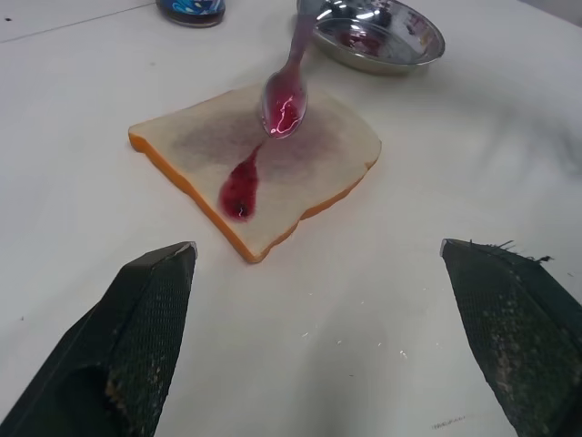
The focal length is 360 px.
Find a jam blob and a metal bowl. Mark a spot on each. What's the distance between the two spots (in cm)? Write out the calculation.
Jam blob: at (238, 190), depth ≈ 18.9 cm
Metal bowl: at (382, 31), depth ≈ 35.9 cm
Difference in the image plane ≈ 21.3 cm
Depth difference = 35.9 − 18.9 = 17.0 cm
Straight-line distance = √(difference in the image plane² + depth difference²) = √(21.3² + 17.0²) = 27.3 cm
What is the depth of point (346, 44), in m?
0.332
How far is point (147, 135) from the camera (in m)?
0.200
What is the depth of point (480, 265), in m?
0.083
